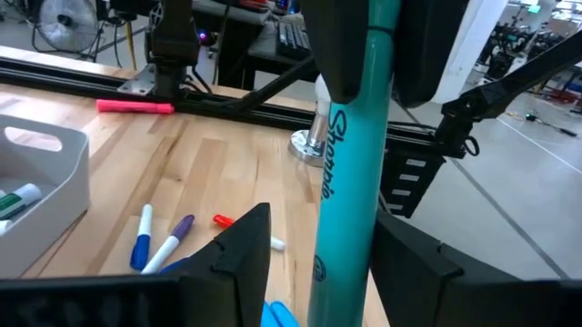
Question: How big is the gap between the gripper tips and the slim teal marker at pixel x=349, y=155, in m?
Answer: 0.034m

